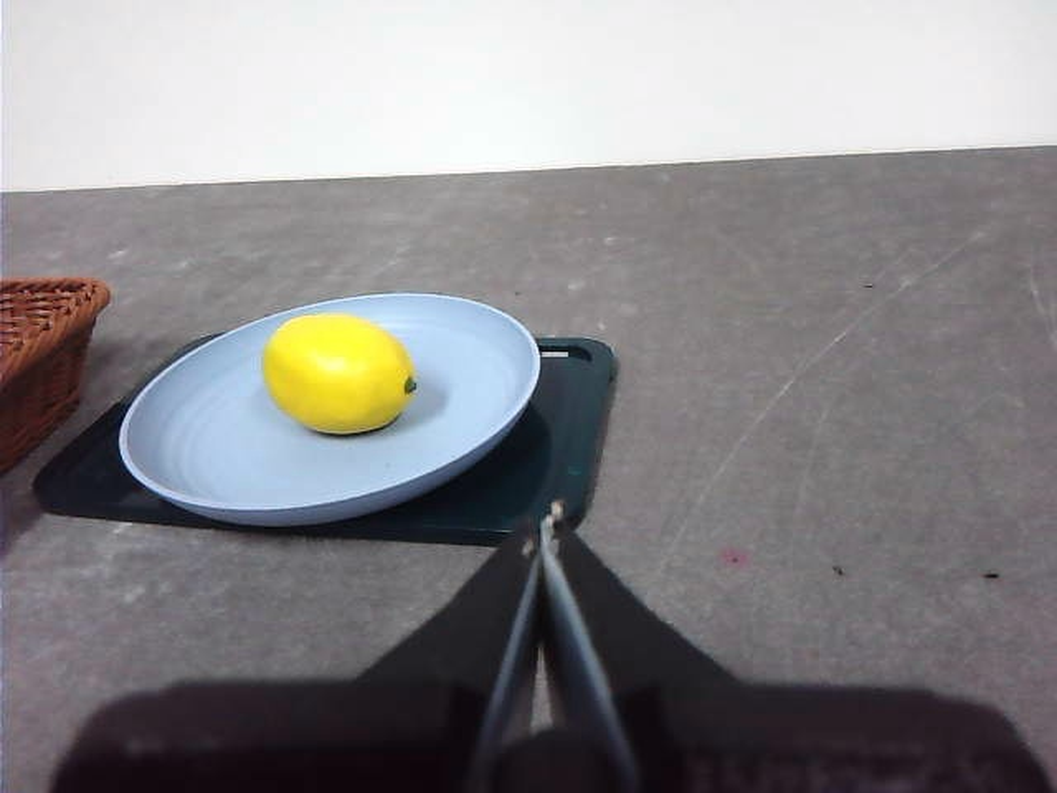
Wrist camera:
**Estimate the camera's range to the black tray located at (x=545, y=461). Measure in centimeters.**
about 34.2 cm

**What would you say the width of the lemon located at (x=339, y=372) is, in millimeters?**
about 71 mm

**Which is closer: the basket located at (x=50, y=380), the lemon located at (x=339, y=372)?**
the lemon

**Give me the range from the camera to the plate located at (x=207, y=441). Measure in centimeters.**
about 37.0 cm

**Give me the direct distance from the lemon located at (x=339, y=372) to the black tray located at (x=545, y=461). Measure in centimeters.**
about 10.2 cm

